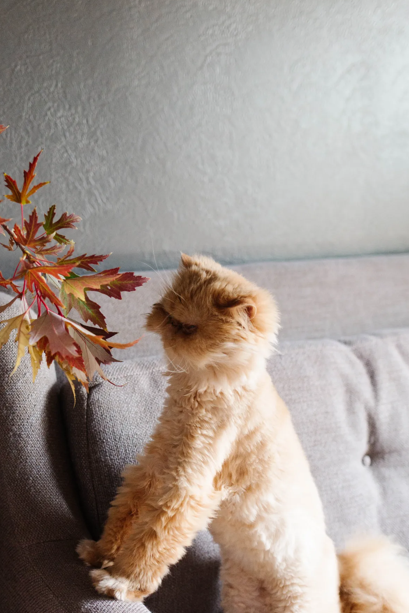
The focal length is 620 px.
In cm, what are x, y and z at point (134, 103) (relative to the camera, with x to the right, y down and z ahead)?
(-15, -42, 132)

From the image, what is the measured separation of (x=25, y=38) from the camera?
3.86ft

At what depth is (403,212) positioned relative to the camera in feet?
6.00

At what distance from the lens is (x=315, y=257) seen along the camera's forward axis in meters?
1.67

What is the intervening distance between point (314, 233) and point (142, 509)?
1.02 meters

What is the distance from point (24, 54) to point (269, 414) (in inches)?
32.1

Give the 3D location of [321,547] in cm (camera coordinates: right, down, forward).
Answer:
(18, 38, 96)

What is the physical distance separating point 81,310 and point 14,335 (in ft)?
1.07

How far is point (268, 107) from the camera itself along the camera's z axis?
4.99 ft

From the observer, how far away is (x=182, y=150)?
4.61ft

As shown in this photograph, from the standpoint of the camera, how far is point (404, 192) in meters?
1.82

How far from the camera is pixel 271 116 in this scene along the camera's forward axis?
153 centimetres

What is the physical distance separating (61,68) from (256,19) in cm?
50

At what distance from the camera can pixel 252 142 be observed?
1508mm

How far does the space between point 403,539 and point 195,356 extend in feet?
2.57

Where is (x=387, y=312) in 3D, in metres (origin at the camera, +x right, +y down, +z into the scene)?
(0.46, 0.02, 1.58)

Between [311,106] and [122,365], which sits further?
[311,106]

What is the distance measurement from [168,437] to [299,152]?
97 centimetres

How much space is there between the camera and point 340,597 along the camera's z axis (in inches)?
42.0

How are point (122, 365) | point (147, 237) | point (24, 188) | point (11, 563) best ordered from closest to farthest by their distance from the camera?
point (24, 188) < point (11, 563) < point (122, 365) < point (147, 237)

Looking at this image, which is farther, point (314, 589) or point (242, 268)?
point (242, 268)

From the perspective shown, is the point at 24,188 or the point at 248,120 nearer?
the point at 24,188

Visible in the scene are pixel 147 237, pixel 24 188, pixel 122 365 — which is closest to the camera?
pixel 24 188
